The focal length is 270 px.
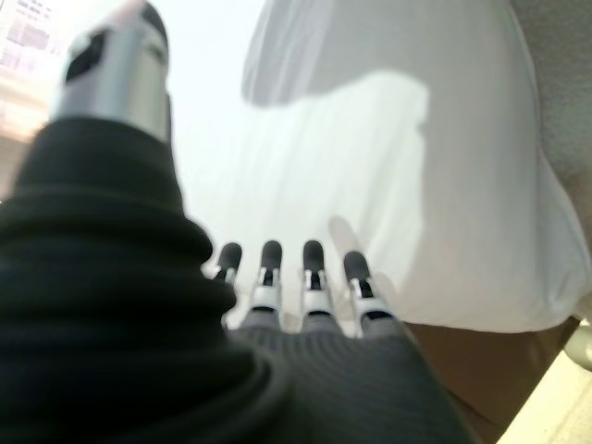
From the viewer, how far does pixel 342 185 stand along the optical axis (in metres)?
0.201

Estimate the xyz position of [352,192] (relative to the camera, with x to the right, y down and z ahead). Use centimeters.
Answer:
(6.1, -2.3, 19.9)

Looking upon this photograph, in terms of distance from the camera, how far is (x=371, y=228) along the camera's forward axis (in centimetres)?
20.0

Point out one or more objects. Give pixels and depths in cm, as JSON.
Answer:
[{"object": "white bedding", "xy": [388, 185], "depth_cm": 19.0}]

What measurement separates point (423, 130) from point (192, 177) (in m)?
0.212

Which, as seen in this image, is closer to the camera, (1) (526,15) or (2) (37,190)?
(2) (37,190)

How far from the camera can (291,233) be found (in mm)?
223

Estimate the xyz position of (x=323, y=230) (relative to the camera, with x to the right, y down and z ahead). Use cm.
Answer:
(4.1, 0.5, 21.1)

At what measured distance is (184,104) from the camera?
0.311 m

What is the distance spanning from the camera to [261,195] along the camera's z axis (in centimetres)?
23.3

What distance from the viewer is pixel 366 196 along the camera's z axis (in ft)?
0.644

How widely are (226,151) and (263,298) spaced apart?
0.179m

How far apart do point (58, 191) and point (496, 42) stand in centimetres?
23.1

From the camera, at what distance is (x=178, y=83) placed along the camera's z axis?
32.4 cm

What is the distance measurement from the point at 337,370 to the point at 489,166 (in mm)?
185

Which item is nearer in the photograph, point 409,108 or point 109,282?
point 109,282

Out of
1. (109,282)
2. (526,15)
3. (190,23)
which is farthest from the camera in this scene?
(190,23)

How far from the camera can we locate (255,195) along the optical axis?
0.236 meters
